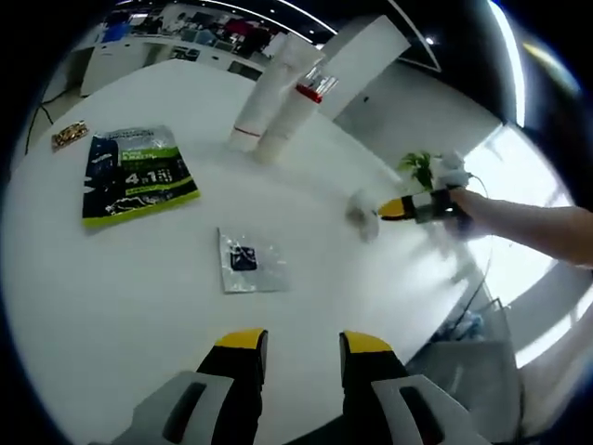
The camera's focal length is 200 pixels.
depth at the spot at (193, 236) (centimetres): 14.7
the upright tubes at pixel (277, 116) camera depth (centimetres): 24.2
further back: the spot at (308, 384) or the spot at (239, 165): spot at (239, 165)
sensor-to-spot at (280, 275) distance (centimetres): 17.3
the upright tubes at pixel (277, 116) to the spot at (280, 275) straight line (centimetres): 20.6
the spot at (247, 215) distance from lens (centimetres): 19.9
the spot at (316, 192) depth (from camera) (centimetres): 32.1
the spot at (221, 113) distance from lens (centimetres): 32.8
